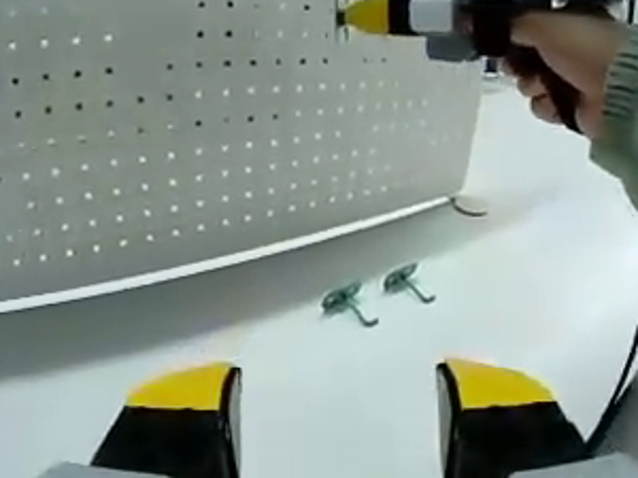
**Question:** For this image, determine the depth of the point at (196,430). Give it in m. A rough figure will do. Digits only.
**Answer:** 0.08

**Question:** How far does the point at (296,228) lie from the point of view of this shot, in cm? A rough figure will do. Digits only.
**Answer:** 49

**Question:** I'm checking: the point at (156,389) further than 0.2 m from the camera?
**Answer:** no

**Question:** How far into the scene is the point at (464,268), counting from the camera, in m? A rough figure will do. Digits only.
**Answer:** 0.48

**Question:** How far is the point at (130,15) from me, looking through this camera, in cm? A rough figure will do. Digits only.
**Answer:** 29

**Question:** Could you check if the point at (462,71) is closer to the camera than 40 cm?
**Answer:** no

